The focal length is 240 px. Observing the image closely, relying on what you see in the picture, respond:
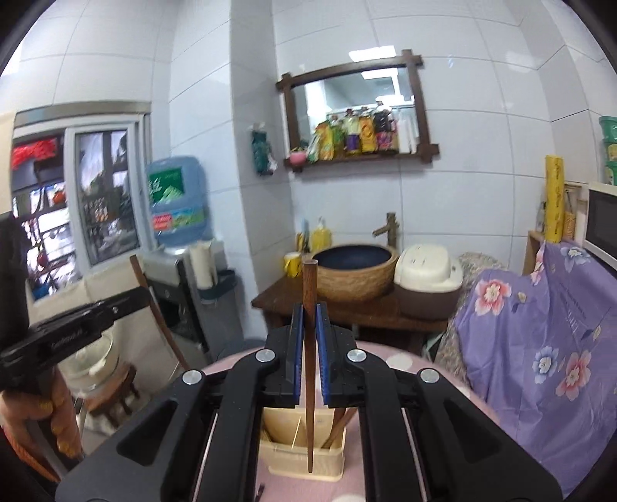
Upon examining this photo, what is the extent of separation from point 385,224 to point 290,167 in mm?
572

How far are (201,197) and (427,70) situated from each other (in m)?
1.237

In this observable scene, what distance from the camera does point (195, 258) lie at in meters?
0.843

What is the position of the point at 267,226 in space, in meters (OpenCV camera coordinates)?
(-0.197, -0.107, 1.116)

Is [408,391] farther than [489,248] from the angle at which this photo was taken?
No

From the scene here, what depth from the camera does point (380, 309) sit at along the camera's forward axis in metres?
0.811

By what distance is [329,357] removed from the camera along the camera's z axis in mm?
79

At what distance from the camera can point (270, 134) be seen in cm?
109.8

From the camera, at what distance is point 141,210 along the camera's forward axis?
0.977 meters

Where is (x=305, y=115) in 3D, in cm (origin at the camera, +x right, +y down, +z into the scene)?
(-2.1, -71.9, 113.1)

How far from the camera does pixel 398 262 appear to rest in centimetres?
74.3

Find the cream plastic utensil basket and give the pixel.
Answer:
[301, 460]

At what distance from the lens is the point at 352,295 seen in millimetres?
837

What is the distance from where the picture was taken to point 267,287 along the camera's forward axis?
111.8 centimetres

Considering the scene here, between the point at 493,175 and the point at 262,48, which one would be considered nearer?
the point at 493,175

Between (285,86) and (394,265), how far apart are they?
107.2cm

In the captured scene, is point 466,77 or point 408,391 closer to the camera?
point 408,391

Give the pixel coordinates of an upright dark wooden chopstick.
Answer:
(309, 348)

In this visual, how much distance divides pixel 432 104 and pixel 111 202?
63.71 inches
